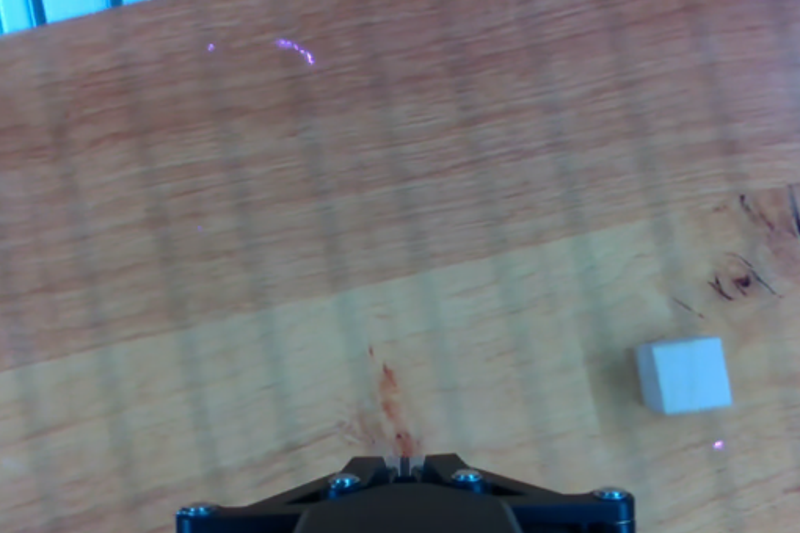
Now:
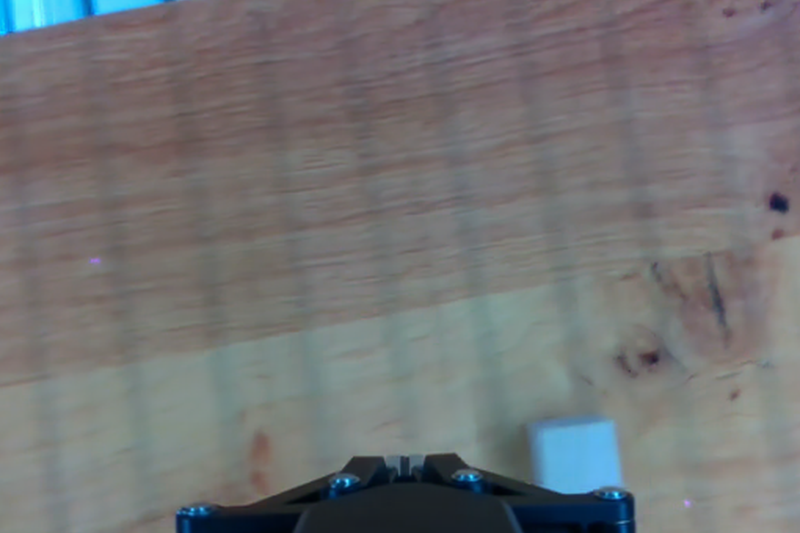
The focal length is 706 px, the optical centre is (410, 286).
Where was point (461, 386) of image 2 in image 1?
[568, 317]
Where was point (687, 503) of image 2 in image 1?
[782, 410]
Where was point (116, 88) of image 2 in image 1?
[230, 54]
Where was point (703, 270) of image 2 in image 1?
[786, 200]
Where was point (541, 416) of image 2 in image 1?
[644, 340]
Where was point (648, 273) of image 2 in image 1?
[737, 205]
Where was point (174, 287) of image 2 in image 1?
[297, 238]
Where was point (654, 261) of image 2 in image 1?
[742, 193]
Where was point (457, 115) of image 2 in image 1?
[551, 65]
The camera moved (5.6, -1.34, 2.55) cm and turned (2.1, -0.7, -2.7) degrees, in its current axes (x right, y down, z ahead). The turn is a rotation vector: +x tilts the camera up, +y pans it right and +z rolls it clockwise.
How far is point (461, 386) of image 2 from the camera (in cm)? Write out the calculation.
Same point in image 1: (568, 317)
Lens distortion: small
Corrected for the turn = (568, 317) rotated by (-2.1, 0.7, 2.7) degrees = (575, 351)
Shift in x = 575 − 461 = 114 px
Pixels from centre = 575 − 410 = 165 px
Depth = (focal length × move right − pixels from centre × move ahead) ÷ shift = (706 × 5.6 − 165 × 2.55) ÷ 114 = (3953.6 − 420.75) ÷ 114 = 3532.85 ÷ 114 = 31.0 cm
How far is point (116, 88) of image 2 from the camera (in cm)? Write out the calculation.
Same point in image 1: (230, 54)
Lens distortion: small
Corrected for the turn = (230, 54) rotated by (-2.1, 0.7, 2.7) degrees = (252, 75)
Shift in x = 252 − 116 = 136 px
Pixels from centre = 252 − 410 = -158 px
Depth = (focal length × move right − pixels from centre × move ahead) ÷ shift = (706 × 5.6 − (-158) × 2.55) ÷ 136 = (3953.6 − (-402.9)) ÷ 136 = 4356.5 ÷ 136 = 32.0 cm
